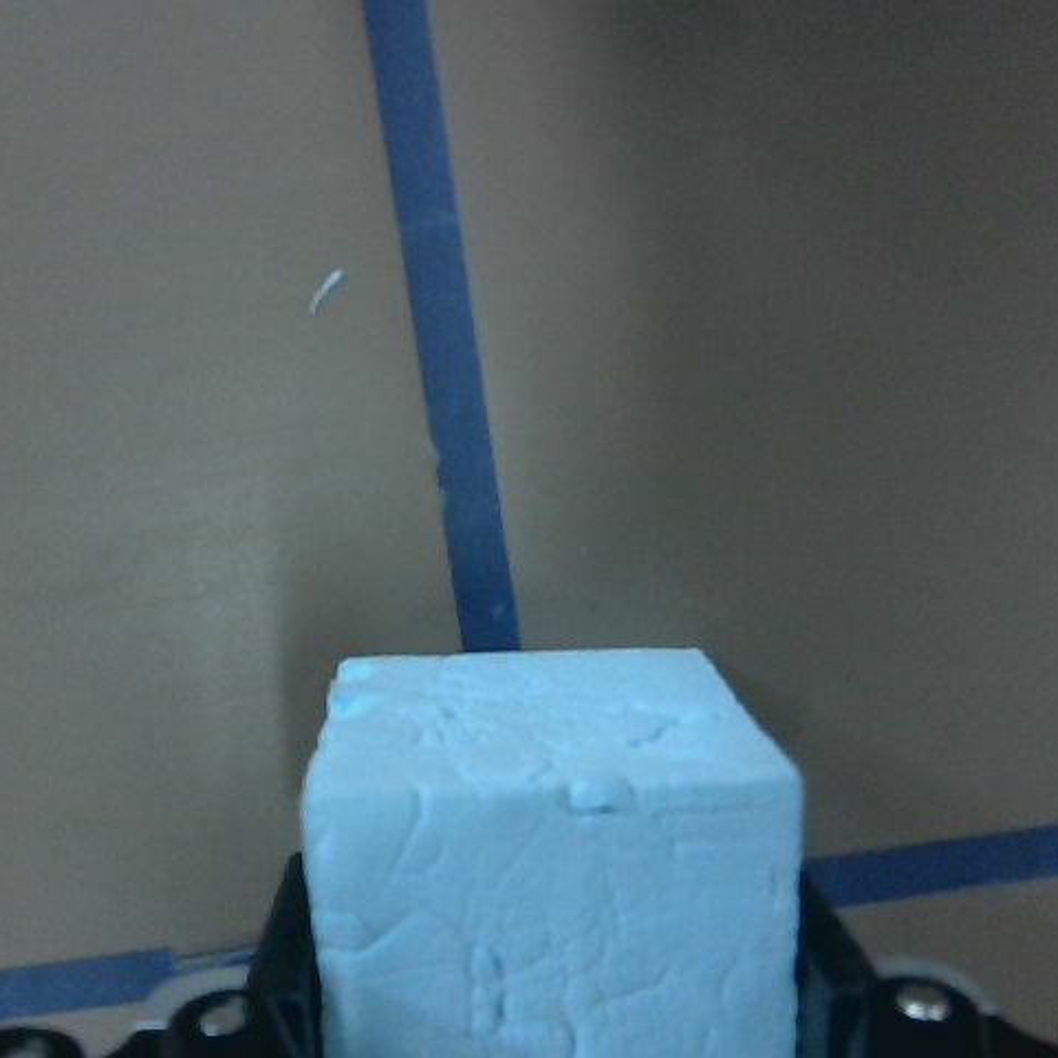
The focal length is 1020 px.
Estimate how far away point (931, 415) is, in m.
0.169
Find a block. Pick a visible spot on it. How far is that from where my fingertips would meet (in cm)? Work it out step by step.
Where the fingertips would meet: at (539, 899), depth: about 16.0 cm
Block: at (554, 838), depth: about 12.0 cm
Forward = object depth - fingertip depth = 12.0 - 16.0 = -4.0 cm
Right of the fingertips: about -0.1 cm
Down from the fingertips: about -2.2 cm
Total distance = sqrt(forward^2 + right^2 + down^2) = sqrt((-4.0)^2 + (-0.1)^2 + (-2.2)^2) = 4.6 cm
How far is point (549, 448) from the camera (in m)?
0.170
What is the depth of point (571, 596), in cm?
17.4
